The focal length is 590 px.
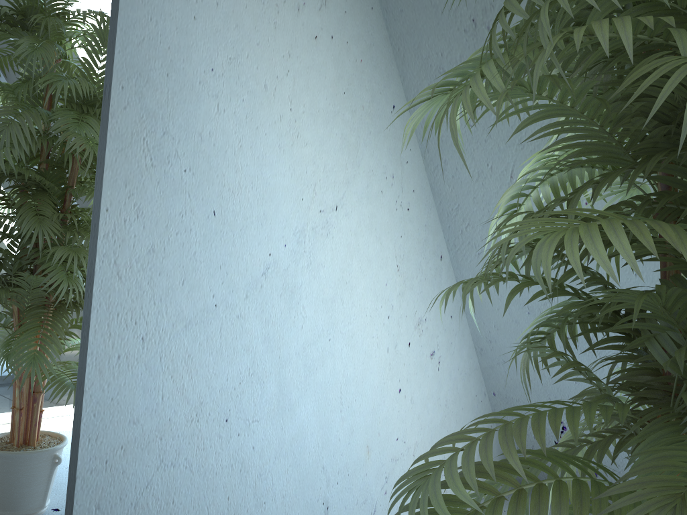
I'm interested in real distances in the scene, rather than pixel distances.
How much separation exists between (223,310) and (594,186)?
0.92 meters

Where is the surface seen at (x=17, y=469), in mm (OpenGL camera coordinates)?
(-618, -402, -1126)

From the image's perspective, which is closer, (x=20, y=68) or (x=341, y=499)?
(x=20, y=68)

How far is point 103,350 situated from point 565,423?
196 cm

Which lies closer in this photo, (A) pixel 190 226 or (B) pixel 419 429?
(A) pixel 190 226

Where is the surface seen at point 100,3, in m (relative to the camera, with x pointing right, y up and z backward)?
(-0.49, 0.52, -1.21)

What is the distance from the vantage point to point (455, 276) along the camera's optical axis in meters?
2.38

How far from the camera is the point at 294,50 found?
1.62m

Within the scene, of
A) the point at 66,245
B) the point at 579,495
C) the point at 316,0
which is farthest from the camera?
the point at 316,0

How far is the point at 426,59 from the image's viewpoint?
6.32 ft

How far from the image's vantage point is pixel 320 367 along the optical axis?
177cm

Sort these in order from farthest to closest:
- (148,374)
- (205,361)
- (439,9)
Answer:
(439,9) → (205,361) → (148,374)

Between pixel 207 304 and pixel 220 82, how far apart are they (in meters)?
0.53

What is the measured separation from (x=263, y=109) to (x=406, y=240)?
0.77m

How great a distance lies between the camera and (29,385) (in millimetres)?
1138

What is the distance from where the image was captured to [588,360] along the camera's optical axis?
2232 mm

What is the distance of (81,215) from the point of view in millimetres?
1200

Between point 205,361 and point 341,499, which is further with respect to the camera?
point 341,499

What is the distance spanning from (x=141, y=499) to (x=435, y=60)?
151 cm

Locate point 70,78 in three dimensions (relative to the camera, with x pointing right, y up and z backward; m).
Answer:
(-0.54, 0.35, -1.17)

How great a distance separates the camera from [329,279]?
1.78 meters

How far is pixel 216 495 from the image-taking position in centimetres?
148

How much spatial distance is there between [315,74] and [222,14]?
0.34 m
